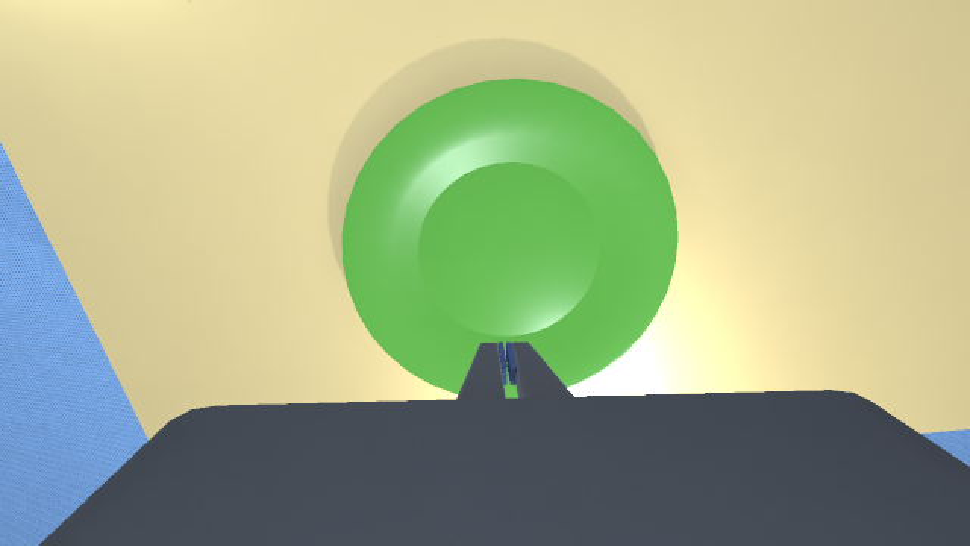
how far left or right do the fingers have to go to be in line with the plate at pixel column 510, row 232
Report lengths in cm. A rough figure will do. Number only. Count right as positive. 2
How far sideways must you move the gripper to be aligned with the spot at pixel column 273, row 323, in cm? A rough figure will do. Number only. Count right as positive. -18
Are the jaws nearer the spot at pixel column 309, row 267 or the spot at pixel column 482, row 207? spot at pixel column 482, row 207
Tool tip moves 47 cm along its heading. Still short of the plate afterwards? no
